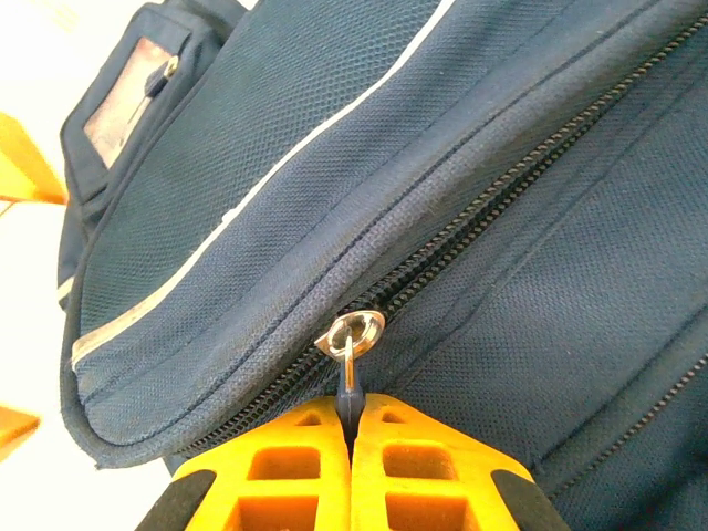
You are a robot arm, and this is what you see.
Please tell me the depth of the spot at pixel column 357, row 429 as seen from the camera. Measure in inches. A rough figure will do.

3in.

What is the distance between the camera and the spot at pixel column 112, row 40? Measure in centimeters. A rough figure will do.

49cm.

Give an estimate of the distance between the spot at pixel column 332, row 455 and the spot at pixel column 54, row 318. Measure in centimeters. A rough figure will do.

37cm.

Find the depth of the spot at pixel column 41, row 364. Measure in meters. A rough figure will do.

0.33m.

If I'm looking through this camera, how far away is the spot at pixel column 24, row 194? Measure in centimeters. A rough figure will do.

11cm.

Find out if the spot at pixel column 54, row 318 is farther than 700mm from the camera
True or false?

False.

